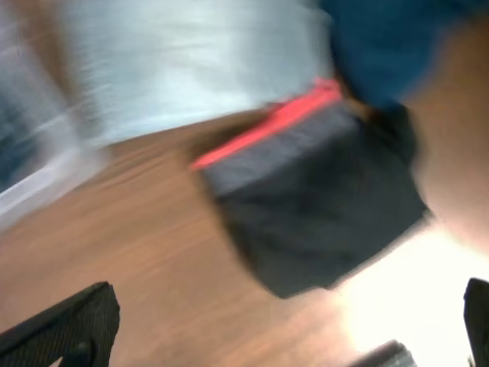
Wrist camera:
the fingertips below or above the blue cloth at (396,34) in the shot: Below.
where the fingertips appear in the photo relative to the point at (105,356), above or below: Above.
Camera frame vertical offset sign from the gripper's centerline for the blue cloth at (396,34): Up.
